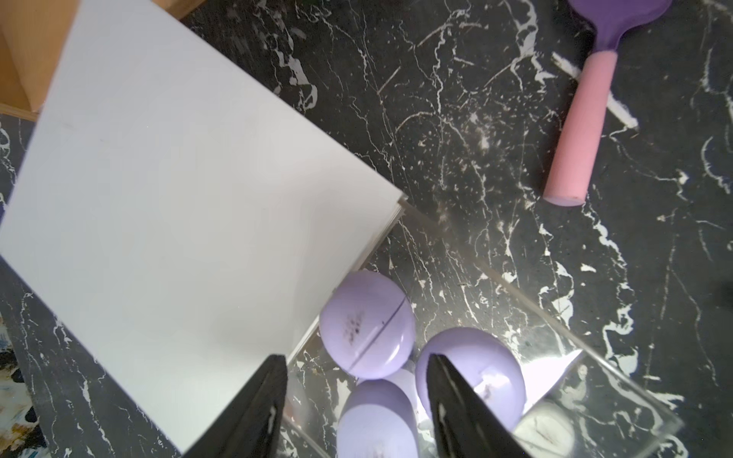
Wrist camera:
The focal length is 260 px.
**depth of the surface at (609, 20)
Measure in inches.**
7.3 inches.

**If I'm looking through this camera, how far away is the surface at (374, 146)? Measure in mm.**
235 millimeters.

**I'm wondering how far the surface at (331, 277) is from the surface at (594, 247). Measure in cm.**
22.7 centimeters.

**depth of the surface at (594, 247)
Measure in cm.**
20.6 centimeters.

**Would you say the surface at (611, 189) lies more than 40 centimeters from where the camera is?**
No.

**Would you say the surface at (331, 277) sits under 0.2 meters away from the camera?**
Yes.

